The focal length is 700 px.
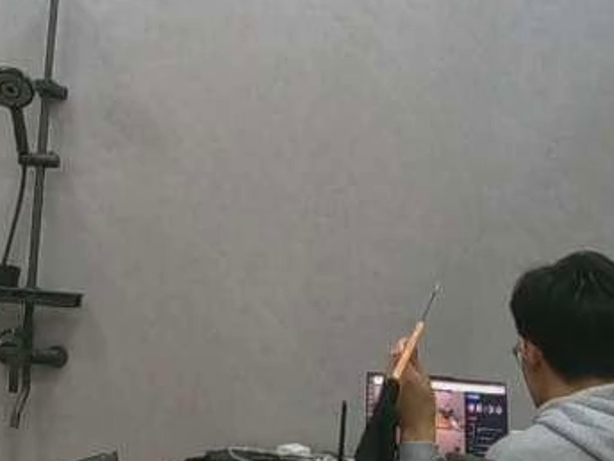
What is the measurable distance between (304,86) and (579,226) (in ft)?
2.70

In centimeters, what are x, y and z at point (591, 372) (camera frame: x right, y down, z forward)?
(39.8, 20.1, 99.6)

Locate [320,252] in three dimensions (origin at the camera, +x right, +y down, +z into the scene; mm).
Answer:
(33, 63, 1906)

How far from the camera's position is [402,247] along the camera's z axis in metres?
1.92

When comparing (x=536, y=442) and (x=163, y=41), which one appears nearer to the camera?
(x=536, y=442)

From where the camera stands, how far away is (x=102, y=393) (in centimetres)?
185.5

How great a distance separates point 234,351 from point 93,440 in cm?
46.3

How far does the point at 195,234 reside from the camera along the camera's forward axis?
1.90 metres

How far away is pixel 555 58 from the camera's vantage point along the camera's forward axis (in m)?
1.96

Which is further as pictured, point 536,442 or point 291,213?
point 291,213

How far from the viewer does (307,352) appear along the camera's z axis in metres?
1.89

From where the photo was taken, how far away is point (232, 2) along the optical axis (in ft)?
6.38

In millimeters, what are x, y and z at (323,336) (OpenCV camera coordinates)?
(44, 290, 1891)

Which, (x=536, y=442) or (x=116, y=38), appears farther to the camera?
(x=116, y=38)

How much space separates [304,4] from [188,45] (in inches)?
12.98

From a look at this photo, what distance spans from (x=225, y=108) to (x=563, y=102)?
0.90 metres

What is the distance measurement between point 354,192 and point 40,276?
88.8 centimetres

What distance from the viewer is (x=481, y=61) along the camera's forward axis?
195.6cm

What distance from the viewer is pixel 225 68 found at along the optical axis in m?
1.93

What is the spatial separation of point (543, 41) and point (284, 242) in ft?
2.84

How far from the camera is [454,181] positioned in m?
1.93
